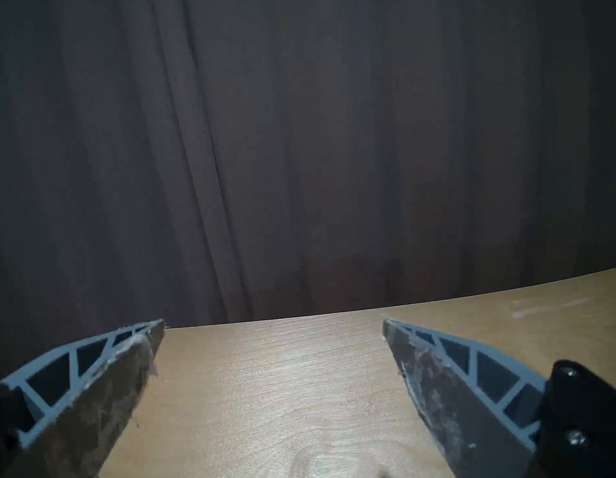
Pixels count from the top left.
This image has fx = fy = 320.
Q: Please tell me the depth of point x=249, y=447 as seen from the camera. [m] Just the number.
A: 0.225
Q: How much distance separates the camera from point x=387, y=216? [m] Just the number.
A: 0.845
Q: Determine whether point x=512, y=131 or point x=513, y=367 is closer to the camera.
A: point x=513, y=367
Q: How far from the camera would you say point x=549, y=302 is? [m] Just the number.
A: 0.334
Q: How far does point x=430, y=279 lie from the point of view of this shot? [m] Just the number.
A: 0.927
